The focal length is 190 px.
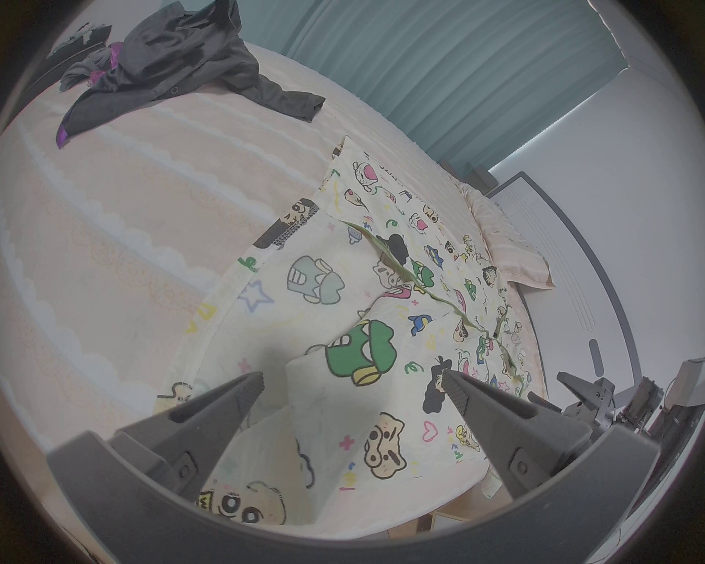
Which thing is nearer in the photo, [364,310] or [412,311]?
[364,310]

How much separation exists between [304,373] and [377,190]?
0.24 metres

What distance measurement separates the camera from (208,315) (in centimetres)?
9.0

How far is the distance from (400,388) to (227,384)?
0.423 feet

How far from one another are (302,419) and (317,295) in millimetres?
84

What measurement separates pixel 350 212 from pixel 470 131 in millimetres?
1688

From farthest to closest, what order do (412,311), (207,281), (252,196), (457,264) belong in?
1. (457,264)
2. (412,311)
3. (252,196)
4. (207,281)

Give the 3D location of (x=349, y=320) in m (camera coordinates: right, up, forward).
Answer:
(-0.002, -0.030, 0.148)

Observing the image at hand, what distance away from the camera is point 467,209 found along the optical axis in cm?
77.4

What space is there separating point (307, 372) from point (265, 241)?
97 mm

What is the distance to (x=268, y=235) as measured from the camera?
0.444ft

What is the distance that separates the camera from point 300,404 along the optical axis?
97 mm

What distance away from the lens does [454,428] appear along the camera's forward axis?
0.16 m

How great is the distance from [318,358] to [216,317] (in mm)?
66

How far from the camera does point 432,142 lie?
121.7 centimetres

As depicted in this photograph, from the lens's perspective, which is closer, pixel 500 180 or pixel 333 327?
pixel 333 327

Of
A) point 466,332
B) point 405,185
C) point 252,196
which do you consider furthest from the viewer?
point 405,185

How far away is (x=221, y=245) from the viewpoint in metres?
0.11

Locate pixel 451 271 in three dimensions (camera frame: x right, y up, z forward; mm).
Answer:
(174, 18, 306)

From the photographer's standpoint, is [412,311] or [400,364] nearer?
[400,364]

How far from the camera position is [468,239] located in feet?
1.47

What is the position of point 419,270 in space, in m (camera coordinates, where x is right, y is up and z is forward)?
(0.088, 0.015, 0.238)

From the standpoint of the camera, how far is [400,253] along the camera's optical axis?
21.5 centimetres
